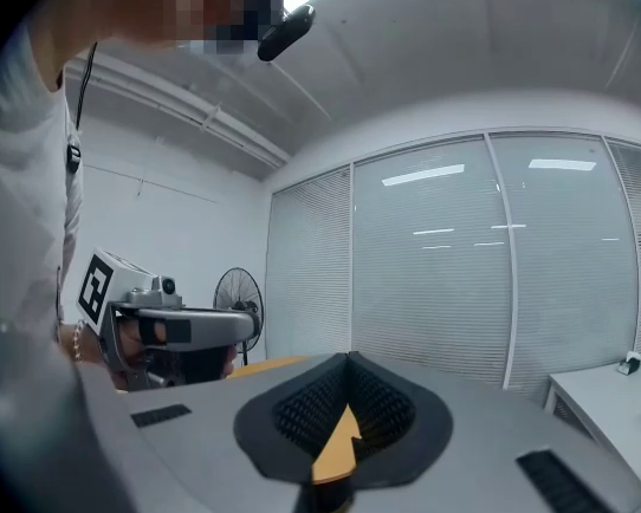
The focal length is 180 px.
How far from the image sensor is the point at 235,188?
6.670ft

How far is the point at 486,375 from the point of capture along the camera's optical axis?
68.1 cm

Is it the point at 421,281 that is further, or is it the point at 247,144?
the point at 247,144

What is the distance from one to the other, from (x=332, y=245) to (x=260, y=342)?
139.8 cm

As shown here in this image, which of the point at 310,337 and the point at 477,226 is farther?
the point at 310,337

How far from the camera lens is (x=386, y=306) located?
1.16m

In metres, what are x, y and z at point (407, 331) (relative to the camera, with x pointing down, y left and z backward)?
(0.500, -0.569, -1.043)

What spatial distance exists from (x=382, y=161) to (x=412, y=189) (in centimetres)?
37.6

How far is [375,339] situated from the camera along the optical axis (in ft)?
3.83

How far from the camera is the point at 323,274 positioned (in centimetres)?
151.5

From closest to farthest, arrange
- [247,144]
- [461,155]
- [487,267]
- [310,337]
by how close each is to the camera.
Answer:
[487,267], [461,155], [310,337], [247,144]

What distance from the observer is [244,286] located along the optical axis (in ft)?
5.40

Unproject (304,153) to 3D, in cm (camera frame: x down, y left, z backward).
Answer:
(-117.3, 20.2, -191.1)

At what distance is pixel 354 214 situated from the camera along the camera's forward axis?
1.41m

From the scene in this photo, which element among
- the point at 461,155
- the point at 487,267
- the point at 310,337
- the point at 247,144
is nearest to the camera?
the point at 487,267

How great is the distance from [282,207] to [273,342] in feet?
4.85

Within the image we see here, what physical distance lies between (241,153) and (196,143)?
1.914ft

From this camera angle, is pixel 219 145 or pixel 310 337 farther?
pixel 219 145

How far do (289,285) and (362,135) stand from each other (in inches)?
62.85

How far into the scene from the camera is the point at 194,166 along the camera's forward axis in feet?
5.45

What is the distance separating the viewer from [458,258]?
2.997 feet

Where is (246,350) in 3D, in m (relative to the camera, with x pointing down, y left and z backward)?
(0.892, 0.734, -1.574)

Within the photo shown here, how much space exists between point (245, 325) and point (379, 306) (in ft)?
3.87
